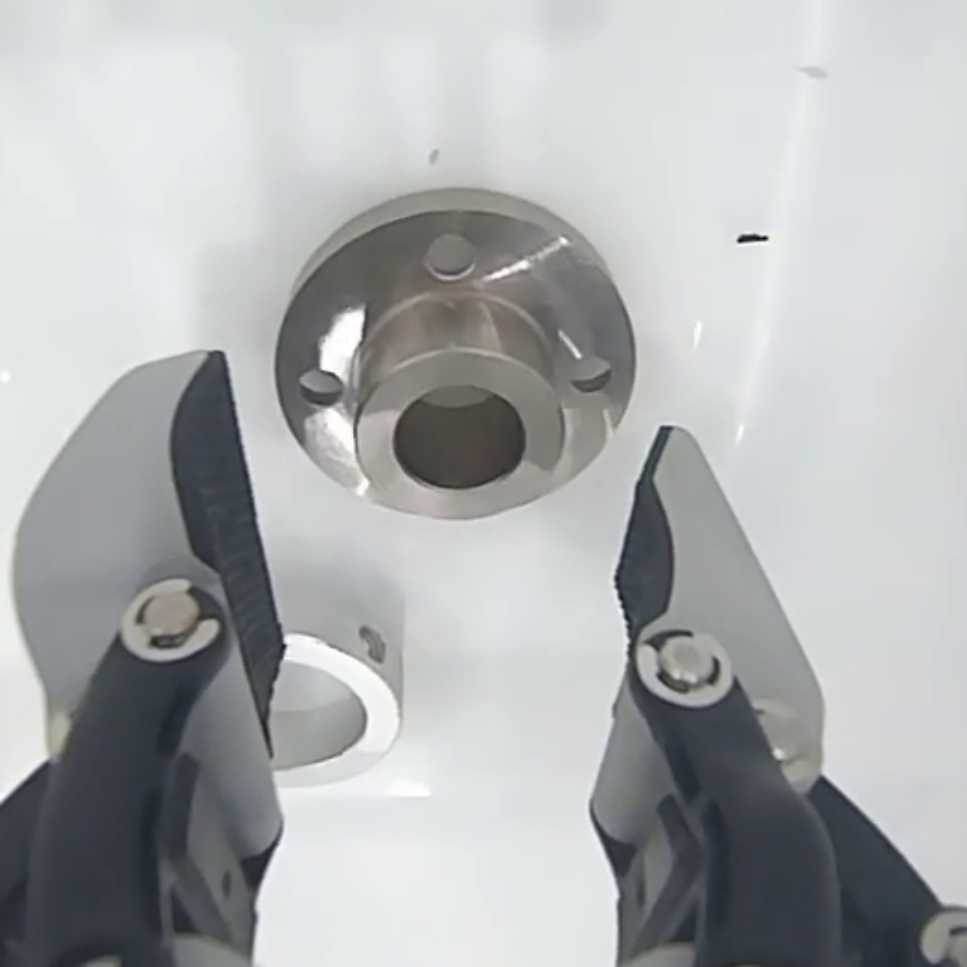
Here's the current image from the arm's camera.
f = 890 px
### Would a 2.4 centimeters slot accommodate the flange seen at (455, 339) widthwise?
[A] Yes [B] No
[B] No

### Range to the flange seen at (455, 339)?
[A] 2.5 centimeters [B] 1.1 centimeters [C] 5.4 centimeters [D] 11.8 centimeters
[D] 11.8 centimeters

